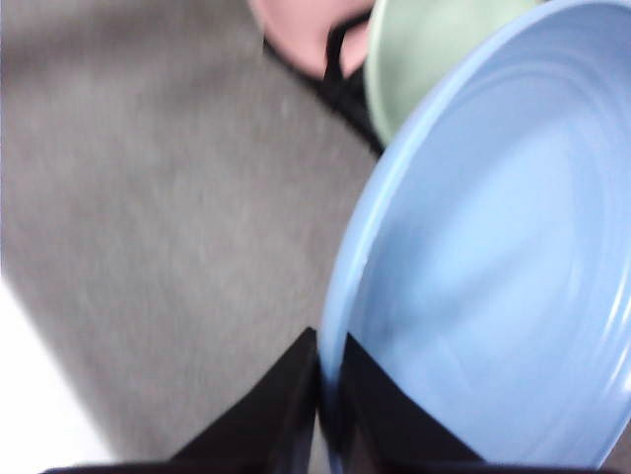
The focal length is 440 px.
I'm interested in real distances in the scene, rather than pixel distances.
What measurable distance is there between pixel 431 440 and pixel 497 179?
0.13 m

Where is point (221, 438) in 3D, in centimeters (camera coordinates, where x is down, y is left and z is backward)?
(3.3, 1.7, -7.2)

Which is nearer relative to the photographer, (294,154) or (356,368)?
(356,368)

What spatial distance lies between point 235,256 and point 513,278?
213 mm

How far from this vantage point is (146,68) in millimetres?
416

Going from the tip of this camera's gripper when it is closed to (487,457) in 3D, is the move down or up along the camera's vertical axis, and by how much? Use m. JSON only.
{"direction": "down", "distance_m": 0.066}

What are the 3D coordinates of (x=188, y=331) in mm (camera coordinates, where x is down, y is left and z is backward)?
(67, 95, -314)

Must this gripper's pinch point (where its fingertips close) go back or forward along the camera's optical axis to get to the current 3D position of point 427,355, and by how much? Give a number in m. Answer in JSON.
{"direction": "forward", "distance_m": 0.051}

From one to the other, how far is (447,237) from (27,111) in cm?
37.7

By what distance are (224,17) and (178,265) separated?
280 millimetres

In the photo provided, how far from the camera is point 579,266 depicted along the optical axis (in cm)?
20.9

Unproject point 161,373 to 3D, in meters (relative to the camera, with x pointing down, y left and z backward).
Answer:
(0.093, 0.109, -0.300)

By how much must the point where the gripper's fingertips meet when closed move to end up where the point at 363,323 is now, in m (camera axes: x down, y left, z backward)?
(0.000, -0.012, -0.026)

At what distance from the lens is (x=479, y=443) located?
19.0 cm

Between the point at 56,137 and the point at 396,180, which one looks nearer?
the point at 396,180

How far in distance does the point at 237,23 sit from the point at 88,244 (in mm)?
274

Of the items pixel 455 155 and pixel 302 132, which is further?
pixel 302 132

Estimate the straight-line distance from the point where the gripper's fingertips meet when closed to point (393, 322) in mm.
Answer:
44

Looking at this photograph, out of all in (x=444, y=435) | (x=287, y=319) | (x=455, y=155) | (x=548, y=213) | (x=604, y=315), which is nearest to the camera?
(x=444, y=435)

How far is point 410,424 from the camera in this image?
0.246 feet

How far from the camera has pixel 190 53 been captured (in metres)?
0.43

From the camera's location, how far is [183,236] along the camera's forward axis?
1.129ft

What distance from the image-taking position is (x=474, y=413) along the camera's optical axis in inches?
7.45

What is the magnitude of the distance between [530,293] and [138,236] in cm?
27.4

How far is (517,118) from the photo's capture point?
6.52 inches

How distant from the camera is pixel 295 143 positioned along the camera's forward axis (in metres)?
0.40

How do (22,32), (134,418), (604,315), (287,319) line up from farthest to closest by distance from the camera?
(22,32)
(287,319)
(134,418)
(604,315)
